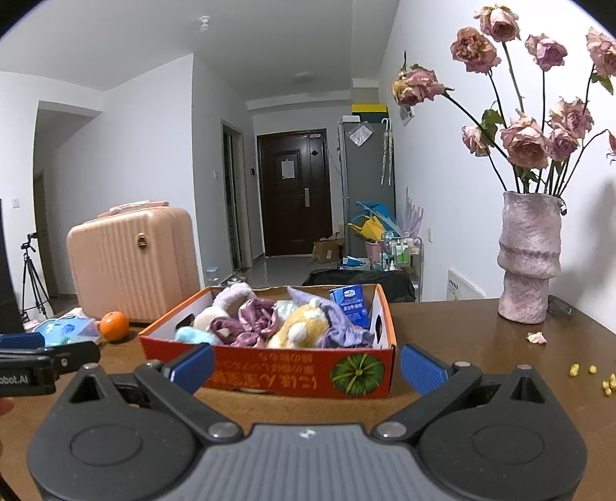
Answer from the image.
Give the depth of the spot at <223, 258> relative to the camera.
334 centimetres
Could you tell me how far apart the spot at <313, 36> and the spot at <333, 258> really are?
304 centimetres
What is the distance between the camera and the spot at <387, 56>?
216 centimetres
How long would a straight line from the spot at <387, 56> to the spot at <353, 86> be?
97 centimetres
